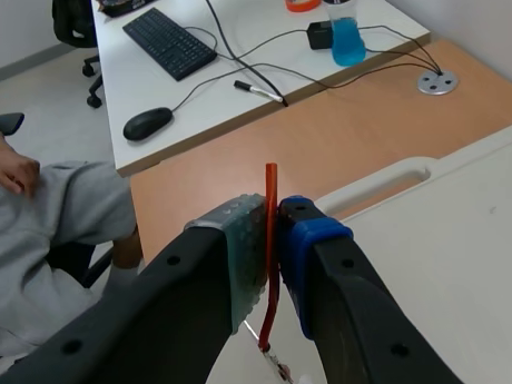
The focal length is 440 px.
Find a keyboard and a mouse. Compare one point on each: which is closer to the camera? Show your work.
Keyboard: at (169, 43), depth: about 110.3 cm
Mouse: at (149, 121), depth: about 88.4 cm
Depths: 88.4 < 110.3
Answer: mouse
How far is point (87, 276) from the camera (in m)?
1.296
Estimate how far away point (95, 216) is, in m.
1.121
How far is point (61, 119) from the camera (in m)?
2.473
